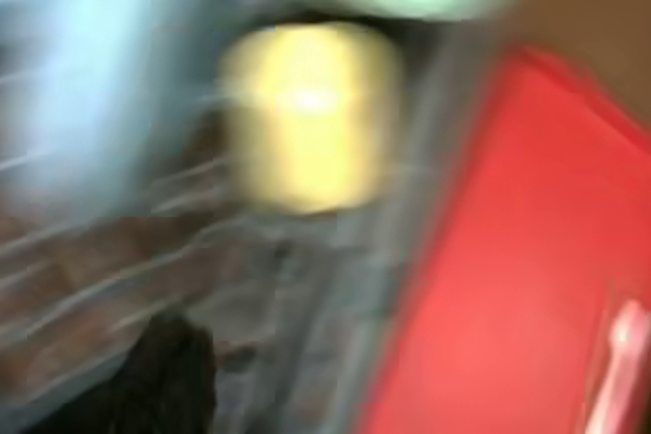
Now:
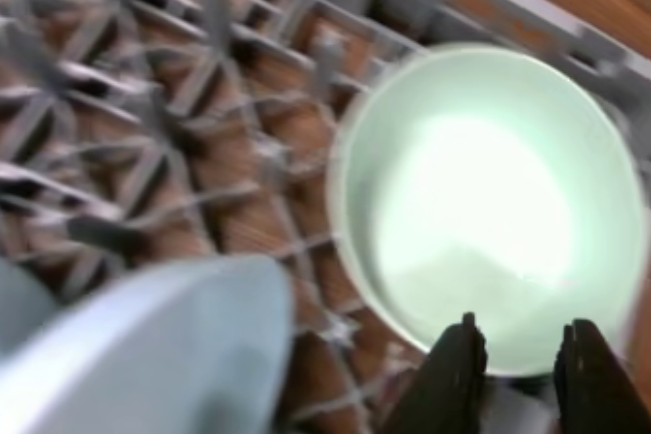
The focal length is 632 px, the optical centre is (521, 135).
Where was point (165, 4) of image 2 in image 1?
out of view
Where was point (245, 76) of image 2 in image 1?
out of view
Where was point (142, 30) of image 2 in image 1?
out of view
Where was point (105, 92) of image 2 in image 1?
out of view
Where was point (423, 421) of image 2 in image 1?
on the gripper
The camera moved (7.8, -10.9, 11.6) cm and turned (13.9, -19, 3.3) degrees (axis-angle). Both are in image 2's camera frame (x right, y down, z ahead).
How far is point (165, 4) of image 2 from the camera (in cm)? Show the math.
In image 1: out of view, so can't triangulate
Depth: about 31.5 cm
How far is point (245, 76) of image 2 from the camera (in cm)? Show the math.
In image 1: out of view, so can't triangulate
Depth: about 32.7 cm
